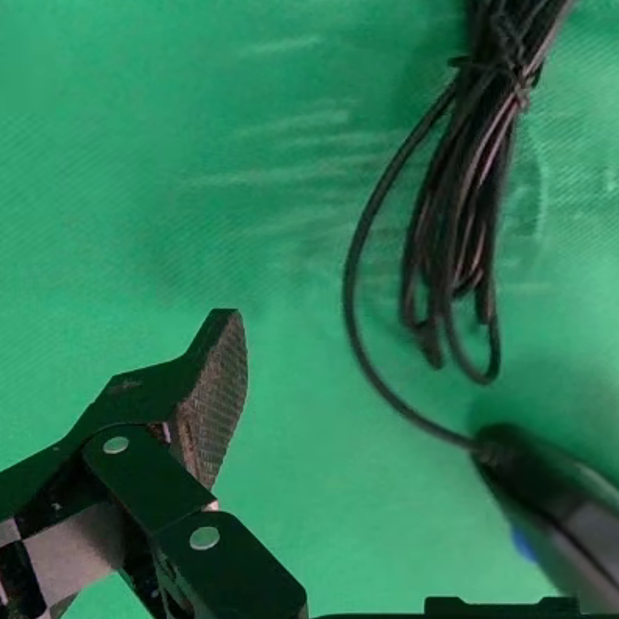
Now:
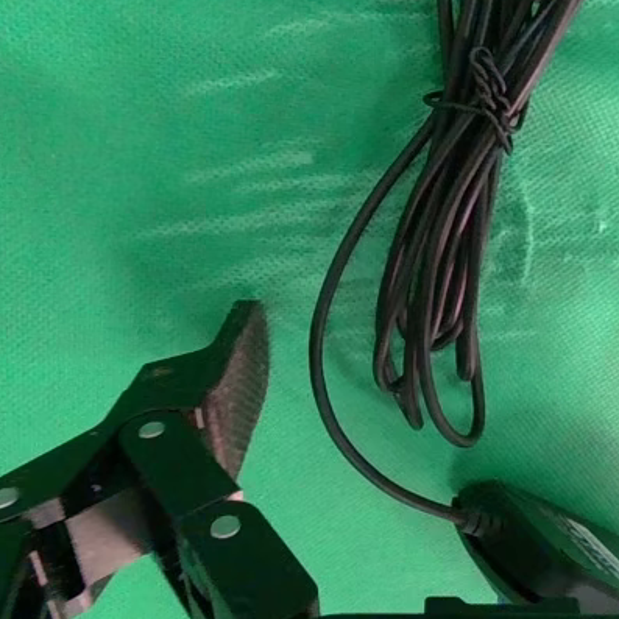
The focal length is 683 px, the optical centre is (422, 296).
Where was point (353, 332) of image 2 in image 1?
[381, 279]
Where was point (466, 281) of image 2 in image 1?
[485, 234]
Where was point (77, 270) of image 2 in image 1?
[136, 215]
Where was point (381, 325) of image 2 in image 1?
[407, 271]
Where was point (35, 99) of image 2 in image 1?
[105, 58]
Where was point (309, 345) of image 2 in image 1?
[342, 289]
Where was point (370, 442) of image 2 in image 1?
[394, 384]
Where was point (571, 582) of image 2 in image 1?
[578, 504]
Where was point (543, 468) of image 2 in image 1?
[554, 416]
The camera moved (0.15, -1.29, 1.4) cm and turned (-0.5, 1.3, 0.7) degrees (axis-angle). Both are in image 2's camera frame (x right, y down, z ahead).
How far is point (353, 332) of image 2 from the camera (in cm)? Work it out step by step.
Match in image 1: (381, 279)
Lens distortion: small
With the camera's turn undone = (381, 279) rotated by (0.5, -1.3, -0.7) degrees = (365, 274)
Parallax in y = 274 - 332 = -58 px
Pixels from centre = 274 - 296 = -22 px
Depth = (focal length * move down - pixels from centre * move ahead) / parallax = (683 * (-1.29) - (-22) * 1.4) / (-58) = (-881.07 - (-30.8)) / (-58) = -850.27 / (-58) = 14.7 cm
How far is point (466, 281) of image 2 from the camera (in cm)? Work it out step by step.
Match in image 1: (485, 234)
Lens distortion: small
With the camera's turn undone = (485, 234) rotated by (0.5, -1.3, -0.7) degrees = (469, 227)
Parallax in y = 227 - 281 = -54 px
Pixels from centre = 227 - 296 = -69 px
Depth = (focal length * move down - pixels from centre * move ahead) / parallax = (683 * (-1.29) - (-69) * 1.4) / (-54) = (-881.07 - (-96.6)) / (-54) = -784.47 / (-54) = 14.5 cm
